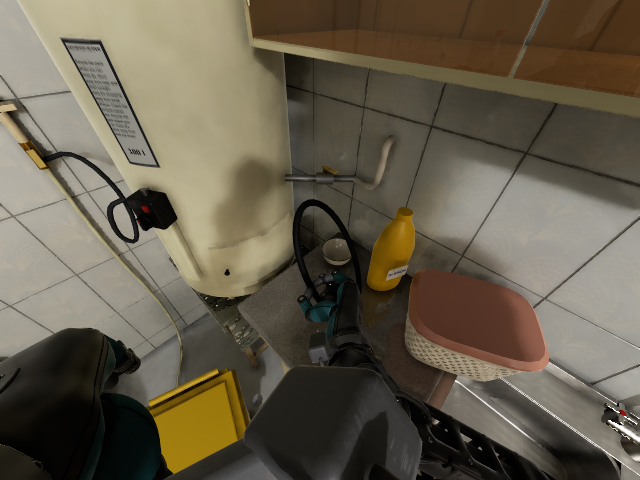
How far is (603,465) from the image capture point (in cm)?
55.6

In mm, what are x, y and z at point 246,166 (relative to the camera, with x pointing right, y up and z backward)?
(-195, 195, -655)

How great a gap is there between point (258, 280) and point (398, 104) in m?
0.735

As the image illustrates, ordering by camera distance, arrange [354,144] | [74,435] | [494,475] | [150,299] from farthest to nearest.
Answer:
[150,299]
[354,144]
[494,475]
[74,435]

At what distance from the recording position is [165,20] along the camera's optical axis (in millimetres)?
420

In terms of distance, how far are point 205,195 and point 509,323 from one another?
0.801 m

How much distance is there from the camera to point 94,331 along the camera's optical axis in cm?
13.1

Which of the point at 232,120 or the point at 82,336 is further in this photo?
the point at 232,120

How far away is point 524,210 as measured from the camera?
1.758ft

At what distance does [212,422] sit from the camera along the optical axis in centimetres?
85.5

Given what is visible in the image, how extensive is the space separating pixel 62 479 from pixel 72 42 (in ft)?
2.172

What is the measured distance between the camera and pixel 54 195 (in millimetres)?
828

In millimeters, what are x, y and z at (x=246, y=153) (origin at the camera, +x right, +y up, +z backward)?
(-189, 223, -635)

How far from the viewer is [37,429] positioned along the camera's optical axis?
2.73 inches

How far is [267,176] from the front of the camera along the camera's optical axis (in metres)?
0.725

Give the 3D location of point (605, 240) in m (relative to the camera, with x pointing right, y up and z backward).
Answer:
(0.542, -0.001, -0.468)

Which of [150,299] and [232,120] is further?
[150,299]

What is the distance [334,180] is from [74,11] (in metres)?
0.632

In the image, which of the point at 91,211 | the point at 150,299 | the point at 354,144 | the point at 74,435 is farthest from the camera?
the point at 150,299

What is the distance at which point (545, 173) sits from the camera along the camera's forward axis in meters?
0.481

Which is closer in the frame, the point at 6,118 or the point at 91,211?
the point at 6,118

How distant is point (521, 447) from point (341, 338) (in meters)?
0.777

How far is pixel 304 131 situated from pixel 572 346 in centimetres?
98.3
